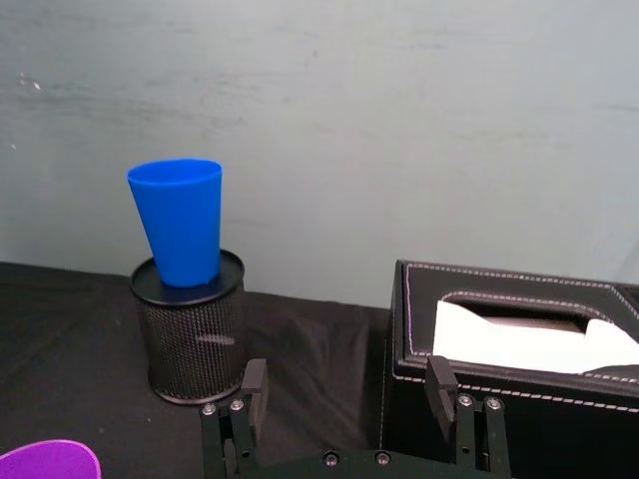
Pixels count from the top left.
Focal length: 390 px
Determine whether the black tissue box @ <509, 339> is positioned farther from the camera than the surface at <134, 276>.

No

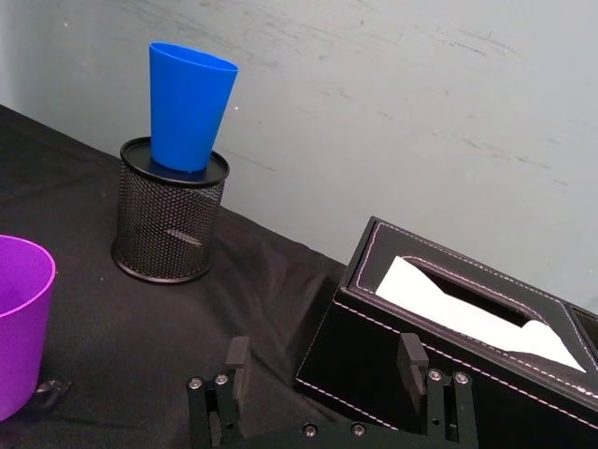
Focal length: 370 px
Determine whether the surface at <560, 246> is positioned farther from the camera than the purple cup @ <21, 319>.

Yes

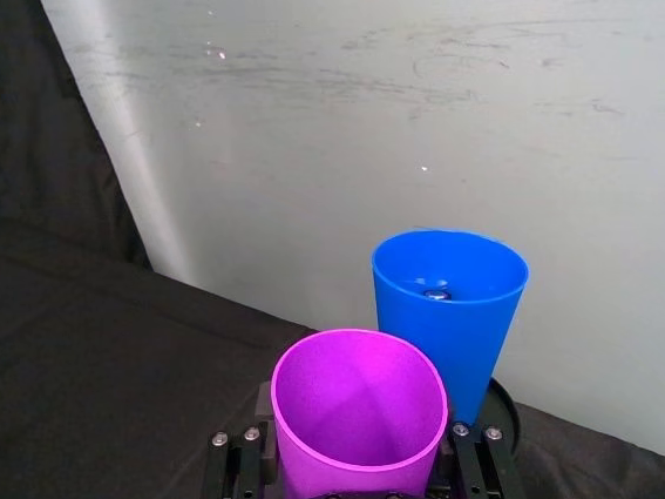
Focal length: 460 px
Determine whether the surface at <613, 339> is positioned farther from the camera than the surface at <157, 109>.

No

